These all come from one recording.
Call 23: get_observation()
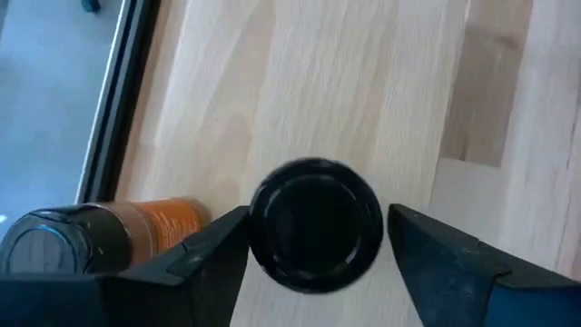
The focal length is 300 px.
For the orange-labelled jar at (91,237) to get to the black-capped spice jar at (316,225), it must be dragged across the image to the right.
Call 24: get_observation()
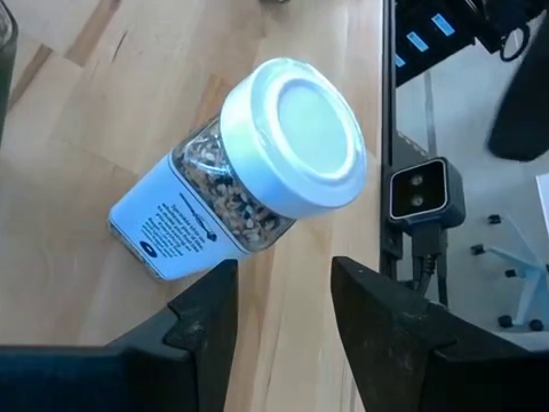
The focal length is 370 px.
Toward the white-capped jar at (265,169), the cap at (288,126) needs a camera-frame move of 0.6 cm to the left, 1.2 cm down and 0.7 cm back.
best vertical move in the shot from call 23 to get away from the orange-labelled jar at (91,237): up
